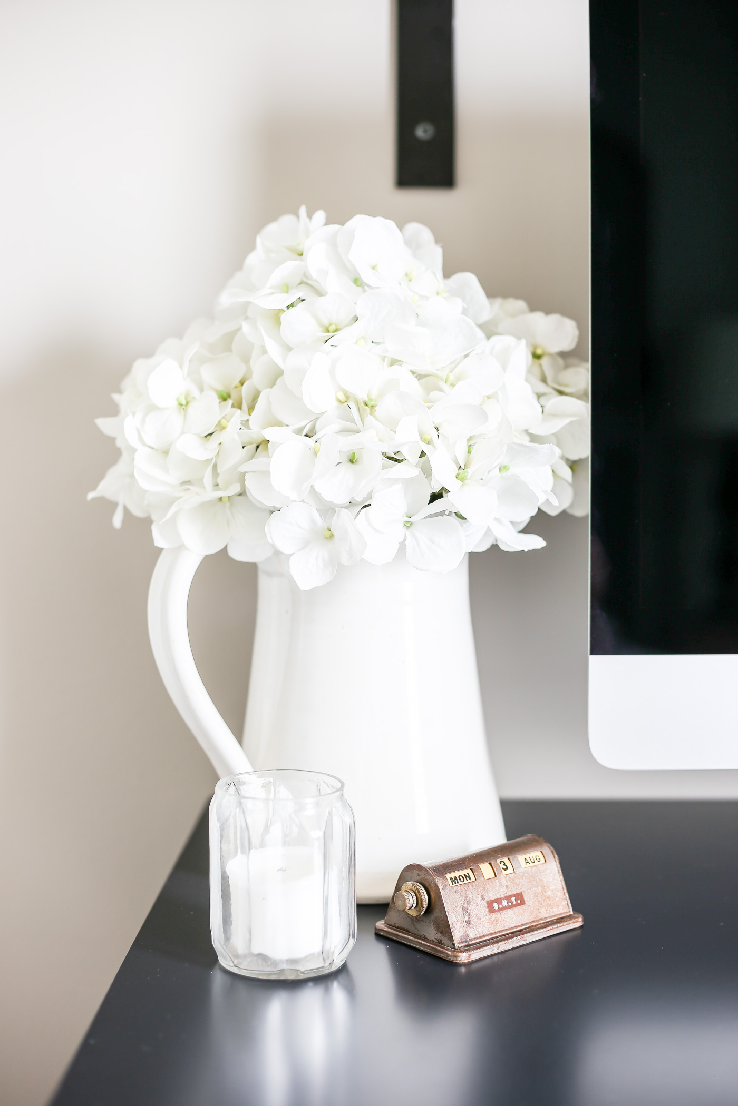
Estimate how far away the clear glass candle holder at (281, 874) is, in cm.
118.1
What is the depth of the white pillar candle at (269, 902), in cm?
117.4
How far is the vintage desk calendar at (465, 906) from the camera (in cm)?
120.5
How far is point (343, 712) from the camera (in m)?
1.251
